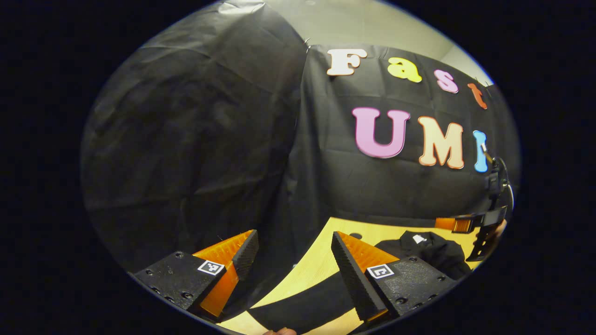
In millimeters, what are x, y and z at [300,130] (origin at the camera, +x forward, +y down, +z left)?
(876, -272, -18)

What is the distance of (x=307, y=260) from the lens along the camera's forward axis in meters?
0.35

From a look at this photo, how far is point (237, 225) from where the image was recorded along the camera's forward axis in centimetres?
40.1

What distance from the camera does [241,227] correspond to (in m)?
0.42

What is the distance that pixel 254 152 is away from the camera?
0.48 metres

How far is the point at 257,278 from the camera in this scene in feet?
1.68

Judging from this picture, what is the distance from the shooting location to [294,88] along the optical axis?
73.8 centimetres

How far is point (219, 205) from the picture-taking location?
336 millimetres

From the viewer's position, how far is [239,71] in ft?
1.12

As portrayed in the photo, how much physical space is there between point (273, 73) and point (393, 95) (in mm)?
653

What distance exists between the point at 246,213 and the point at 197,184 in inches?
8.61

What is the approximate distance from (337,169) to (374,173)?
0.21 m

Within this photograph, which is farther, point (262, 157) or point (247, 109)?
point (262, 157)

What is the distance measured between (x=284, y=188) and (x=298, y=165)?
17.6cm

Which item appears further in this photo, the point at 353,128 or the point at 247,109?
the point at 353,128

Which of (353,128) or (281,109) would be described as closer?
(281,109)

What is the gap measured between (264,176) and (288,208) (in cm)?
40.1

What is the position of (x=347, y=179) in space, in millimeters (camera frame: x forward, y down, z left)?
(793, 66, -277)

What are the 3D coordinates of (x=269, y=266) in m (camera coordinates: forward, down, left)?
(0.644, 0.614, 0.157)

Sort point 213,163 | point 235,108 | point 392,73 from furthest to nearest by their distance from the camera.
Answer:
point 392,73 > point 235,108 > point 213,163

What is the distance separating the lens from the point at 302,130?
873 millimetres

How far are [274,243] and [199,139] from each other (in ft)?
2.32

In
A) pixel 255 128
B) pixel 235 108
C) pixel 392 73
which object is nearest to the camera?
pixel 235 108
